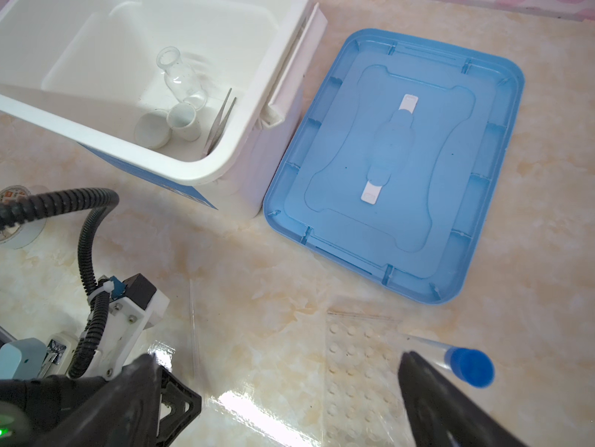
**Question:** How far away from the viewer does the white tub located at x=192, y=170 sit in meters?
**Answer:** About 0.168 meters

**Question:** Determine whether the blue-capped tube located at x=469, y=365 is positioned farther from the camera than point x=293, y=371. True or false?
**Answer:** False

**Question:** closer to camera: point x=539, y=414 or point x=101, y=247?
**Answer:** Point x=539, y=414

**Question:** I'm trying to figure out if point x=509, y=389 or point x=162, y=254 is closer to the camera. Which?
**Answer:** Point x=509, y=389

